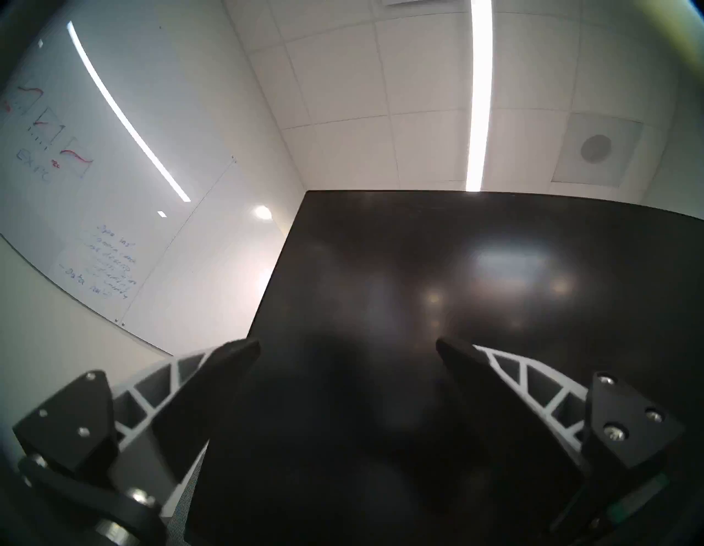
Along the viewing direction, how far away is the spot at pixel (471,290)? Around 7.8 inches.
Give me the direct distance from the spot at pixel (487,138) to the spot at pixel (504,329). Looks like 81.0 inches.
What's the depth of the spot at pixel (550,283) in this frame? About 7.2 inches from the camera.
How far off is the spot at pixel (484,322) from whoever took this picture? The spot at pixel (484,322) sits about 7.2 inches away.
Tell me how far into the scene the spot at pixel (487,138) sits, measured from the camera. 69.5 inches, roughly.
